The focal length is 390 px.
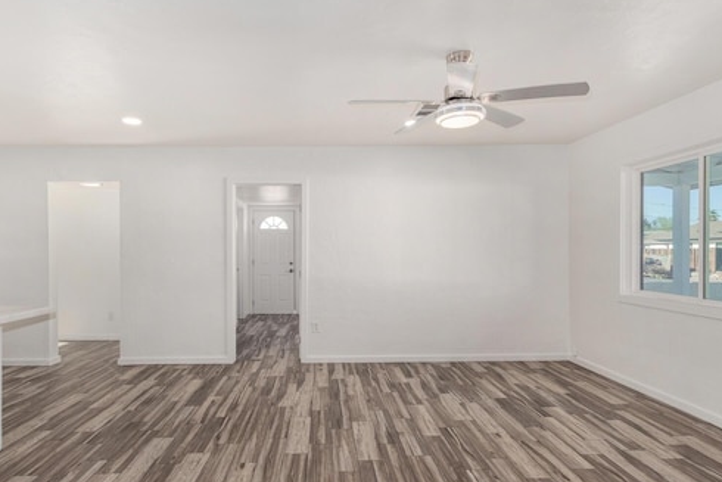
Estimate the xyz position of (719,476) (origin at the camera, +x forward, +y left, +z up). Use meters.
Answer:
(2.38, -2.00, -1.33)

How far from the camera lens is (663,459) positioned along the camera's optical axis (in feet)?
8.36

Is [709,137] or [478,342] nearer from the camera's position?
[709,137]

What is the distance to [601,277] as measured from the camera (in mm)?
4277

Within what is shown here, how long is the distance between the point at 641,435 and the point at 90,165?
5655 mm

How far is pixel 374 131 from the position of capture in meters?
3.99

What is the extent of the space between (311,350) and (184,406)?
5.27 feet

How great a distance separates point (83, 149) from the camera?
13.9 feet

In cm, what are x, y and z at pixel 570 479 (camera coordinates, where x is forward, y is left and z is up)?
(228, -116, -133)

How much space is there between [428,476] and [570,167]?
3.89m

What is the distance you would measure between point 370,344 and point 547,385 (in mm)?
1793

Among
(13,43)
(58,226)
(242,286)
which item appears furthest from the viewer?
(242,286)

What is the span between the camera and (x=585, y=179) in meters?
4.51

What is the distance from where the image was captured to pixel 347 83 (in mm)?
2773

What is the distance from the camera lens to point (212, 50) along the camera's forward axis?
7.35 feet

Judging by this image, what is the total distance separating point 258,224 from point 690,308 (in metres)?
6.49

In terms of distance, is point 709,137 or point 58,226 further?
point 58,226

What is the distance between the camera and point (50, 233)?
4241 millimetres

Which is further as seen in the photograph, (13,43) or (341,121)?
(341,121)

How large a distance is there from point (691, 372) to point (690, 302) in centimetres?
54

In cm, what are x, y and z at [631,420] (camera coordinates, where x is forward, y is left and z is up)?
(311, -200, -135)

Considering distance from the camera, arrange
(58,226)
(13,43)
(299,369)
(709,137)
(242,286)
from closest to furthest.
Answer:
(13,43) → (709,137) → (299,369) → (58,226) → (242,286)

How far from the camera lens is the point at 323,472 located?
223 centimetres
